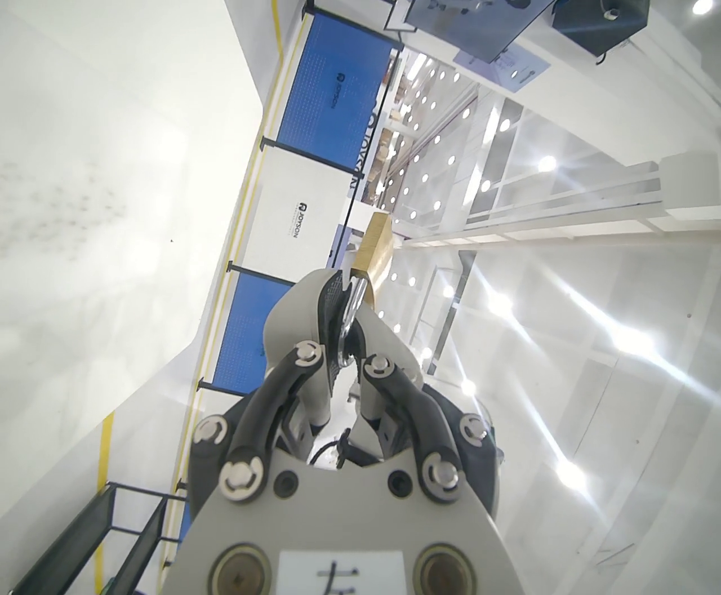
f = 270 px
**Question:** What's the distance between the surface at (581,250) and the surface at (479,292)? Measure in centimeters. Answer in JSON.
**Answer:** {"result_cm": 284.0}

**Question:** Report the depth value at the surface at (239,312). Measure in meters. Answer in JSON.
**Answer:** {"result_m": 3.388}

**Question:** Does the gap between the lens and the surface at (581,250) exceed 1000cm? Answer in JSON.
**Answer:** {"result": false}

